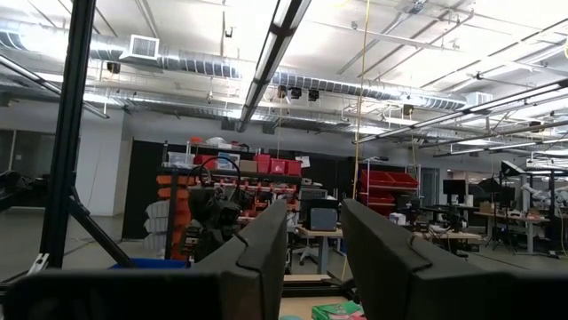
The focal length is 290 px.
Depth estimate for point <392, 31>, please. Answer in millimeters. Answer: 3036 mm
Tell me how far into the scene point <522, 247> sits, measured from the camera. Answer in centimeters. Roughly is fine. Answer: 505 cm
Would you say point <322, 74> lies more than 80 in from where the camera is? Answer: yes
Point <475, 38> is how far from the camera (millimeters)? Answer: 2990 mm
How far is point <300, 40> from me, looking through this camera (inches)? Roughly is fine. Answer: 128 in
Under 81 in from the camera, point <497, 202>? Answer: no
